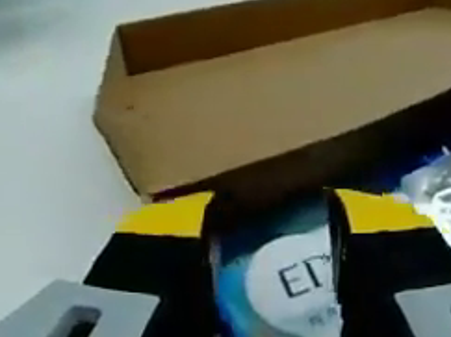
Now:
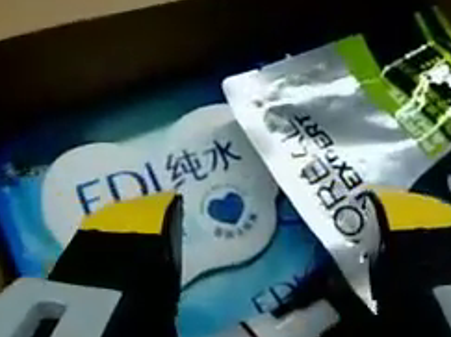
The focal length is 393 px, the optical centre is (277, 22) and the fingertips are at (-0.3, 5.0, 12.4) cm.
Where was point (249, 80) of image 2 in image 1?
[420, 176]
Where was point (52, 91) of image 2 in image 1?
[256, 199]
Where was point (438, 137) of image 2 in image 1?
out of view
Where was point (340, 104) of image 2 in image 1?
out of view
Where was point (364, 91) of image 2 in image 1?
out of view
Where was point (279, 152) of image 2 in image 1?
[449, 230]
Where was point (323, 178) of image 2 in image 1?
out of view
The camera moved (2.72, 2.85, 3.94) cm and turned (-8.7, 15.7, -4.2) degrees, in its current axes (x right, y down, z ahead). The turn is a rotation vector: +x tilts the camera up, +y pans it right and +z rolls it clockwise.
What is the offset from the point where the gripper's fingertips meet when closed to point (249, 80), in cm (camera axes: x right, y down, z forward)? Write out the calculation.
Match in image 1: (420, 176)
Lens distortion: too large to triangulate
Depth by eye ≈ 16.8 cm
Right of the camera = (x - centre x) · depth / focal length = (249 - 277) · 16.8 / 393 = -1.2 cm
Down from the camera = (y - centre y) · depth / focal length = (80 - 22) · 16.8 / 393 = 2.5 cm
From the fingertips = (right, down, depth) - fingertips = (-1.2, 2.5, 16.8) - (-0.3, 5.0, 12.4) = (-0.9, -2.5, 4.4) cm
Between the fingers? no
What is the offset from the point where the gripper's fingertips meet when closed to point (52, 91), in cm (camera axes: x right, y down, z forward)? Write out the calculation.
Match in image 1: (256, 199)
Lens distortion: too large to triangulate
Depth by eye ≈ 14.2 cm
Right of the camera ≈ -9.3 cm
Down from the camera ≈ 2.9 cm
From the fingertips = (right, down, depth) - fingertips = (-9.3, 2.9, 14.2) - (-0.3, 5.0, 12.4) = (-9.0, -2.1, 1.8) cm
Between the fingers? no
